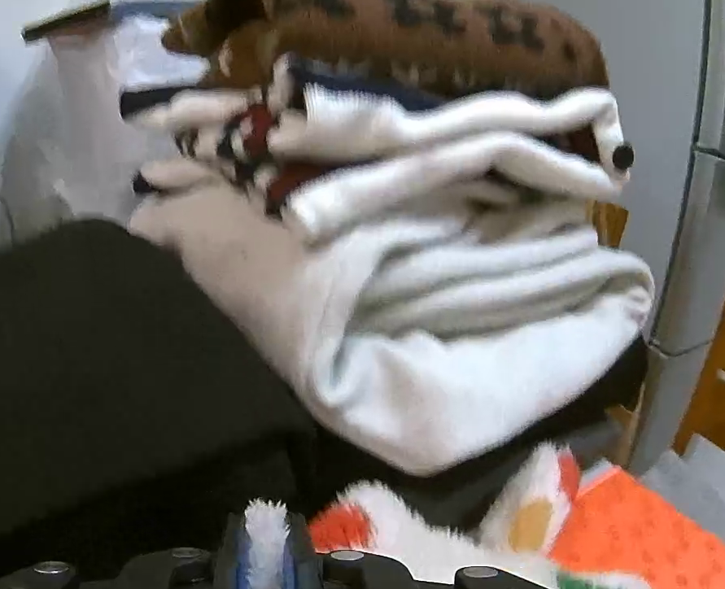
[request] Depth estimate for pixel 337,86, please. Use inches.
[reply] 9.3 inches
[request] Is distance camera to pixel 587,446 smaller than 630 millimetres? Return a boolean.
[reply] true
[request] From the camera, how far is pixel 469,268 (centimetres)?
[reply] 28.4 centimetres
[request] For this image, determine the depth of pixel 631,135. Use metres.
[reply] 1.052 metres
